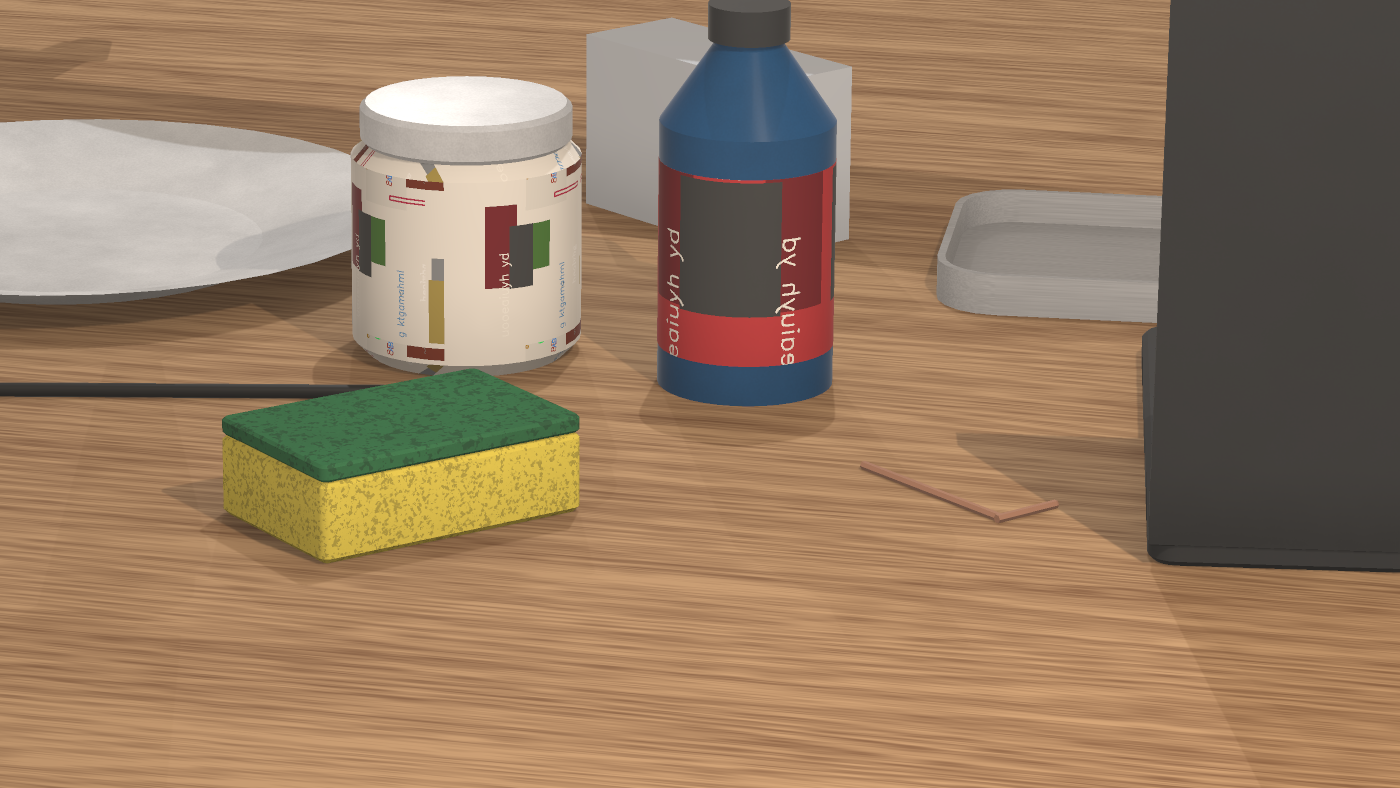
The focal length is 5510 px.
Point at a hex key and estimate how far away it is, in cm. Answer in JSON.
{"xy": [959, 500], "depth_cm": 189.4}
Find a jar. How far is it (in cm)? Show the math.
Location: (466, 226)
Edge pixels: (351, 226), (580, 226)
Size in pixels = 580 − 351 = 229 px
Actual size ≈ 8.5 cm
Distance from the camera = focal length × actual size ÷ size in pixels = 5510 × 8.5 ÷ 229 = 204.5 cm
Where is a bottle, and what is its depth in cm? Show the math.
Location: (746, 219)
Edge pixels: (658, 202), (835, 203)
Size in pixels = √((835 − 658)² + (203 − 202)²) = 177 px
Actual size ≈ 6.4 cm
Distance from the camera = focal length × actual size ÷ size in pixels = 5510 × 6.4 ÷ 177 = 199.2 cm
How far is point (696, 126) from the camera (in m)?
1.981
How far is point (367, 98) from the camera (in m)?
2.043
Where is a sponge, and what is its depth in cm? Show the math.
Location: (400, 464)
Edge pixels: (223, 499), (575, 431)
Size in pixels = √((575 − 223)² + (499 − 431)²) = 359 px
Actual size ≈ 12.2 cm
Distance from the camera = focal length × actual size ÷ size in pixels = 5510 × 12.2 ÷ 359 = 187.2 cm
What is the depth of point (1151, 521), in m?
1.830
